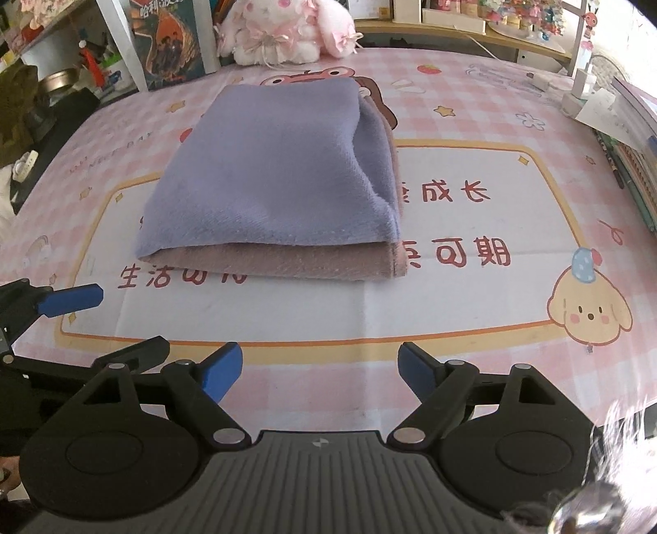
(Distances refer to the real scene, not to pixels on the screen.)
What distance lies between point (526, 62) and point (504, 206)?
30.12 inches

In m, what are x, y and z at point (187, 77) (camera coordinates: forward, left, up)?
(0.445, 0.244, 0.365)

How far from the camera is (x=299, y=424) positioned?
0.166 metres

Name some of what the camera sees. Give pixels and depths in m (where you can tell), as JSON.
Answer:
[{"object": "upright book", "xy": [168, 44], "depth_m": 0.398}, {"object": "puppy drawing", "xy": [589, 311]}]

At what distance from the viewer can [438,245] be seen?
0.702 ft

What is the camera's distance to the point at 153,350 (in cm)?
14.7

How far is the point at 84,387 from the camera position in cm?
6.3

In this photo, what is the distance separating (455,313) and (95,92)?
0.897m

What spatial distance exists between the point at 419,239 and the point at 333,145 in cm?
9.3

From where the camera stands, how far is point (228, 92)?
285mm

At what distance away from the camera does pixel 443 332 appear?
18.2 cm

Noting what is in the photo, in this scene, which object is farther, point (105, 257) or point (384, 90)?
point (384, 90)

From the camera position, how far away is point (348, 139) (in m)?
0.204

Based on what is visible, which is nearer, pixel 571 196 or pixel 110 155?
pixel 571 196

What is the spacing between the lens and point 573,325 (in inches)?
6.50

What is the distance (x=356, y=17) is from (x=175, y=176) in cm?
50.0

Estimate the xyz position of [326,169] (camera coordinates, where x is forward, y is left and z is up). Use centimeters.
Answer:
(18.8, -0.5, 6.6)

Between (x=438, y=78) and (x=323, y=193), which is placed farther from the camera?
(x=438, y=78)
